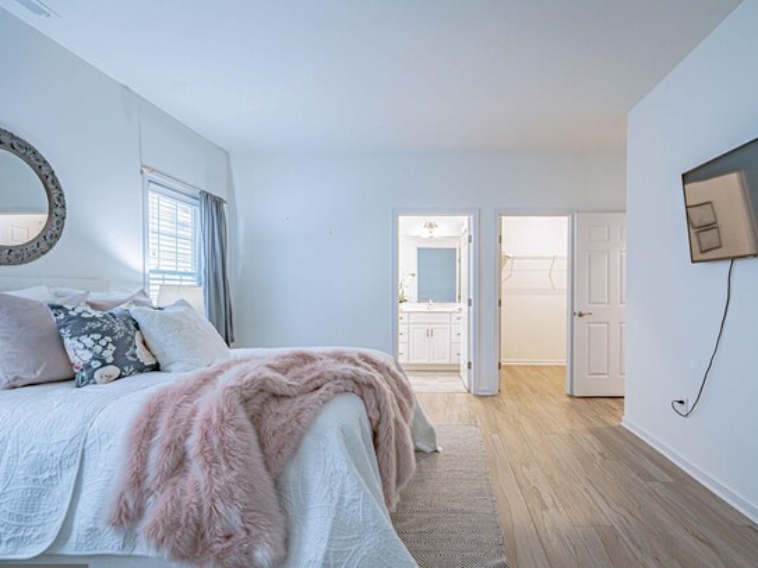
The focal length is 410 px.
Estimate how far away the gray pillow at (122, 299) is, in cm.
233.5
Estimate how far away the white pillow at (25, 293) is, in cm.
217.4
